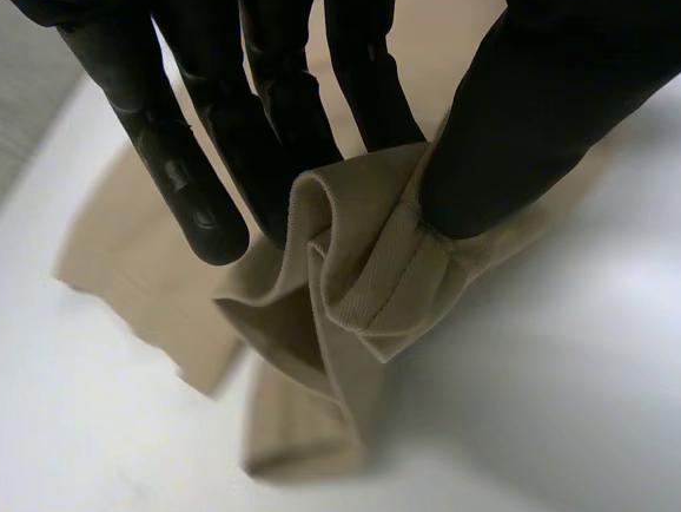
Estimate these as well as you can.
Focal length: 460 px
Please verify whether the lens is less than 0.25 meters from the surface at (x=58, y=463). no
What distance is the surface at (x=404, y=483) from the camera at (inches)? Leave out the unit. 8.6
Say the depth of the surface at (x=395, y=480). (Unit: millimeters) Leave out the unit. 221
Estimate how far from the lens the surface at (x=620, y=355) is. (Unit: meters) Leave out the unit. 0.199
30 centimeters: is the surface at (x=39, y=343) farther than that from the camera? yes
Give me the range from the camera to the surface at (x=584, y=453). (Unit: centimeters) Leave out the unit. 19.1
